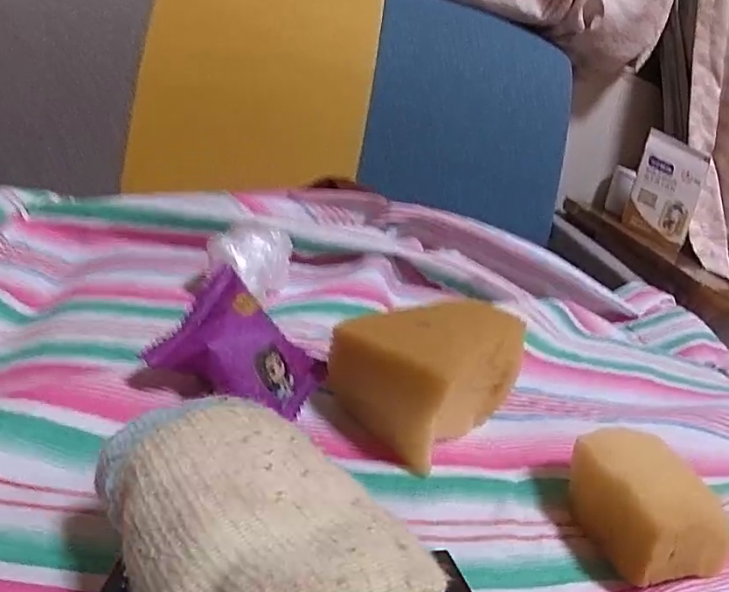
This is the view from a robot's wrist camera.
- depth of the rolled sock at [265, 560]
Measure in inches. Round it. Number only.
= 3
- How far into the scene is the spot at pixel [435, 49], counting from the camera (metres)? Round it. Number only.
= 0.87
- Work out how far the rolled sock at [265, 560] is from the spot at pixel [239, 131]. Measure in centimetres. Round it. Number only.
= 84
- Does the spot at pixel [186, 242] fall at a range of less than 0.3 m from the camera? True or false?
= False
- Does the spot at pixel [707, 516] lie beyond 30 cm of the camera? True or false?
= False
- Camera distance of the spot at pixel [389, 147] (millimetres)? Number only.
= 878
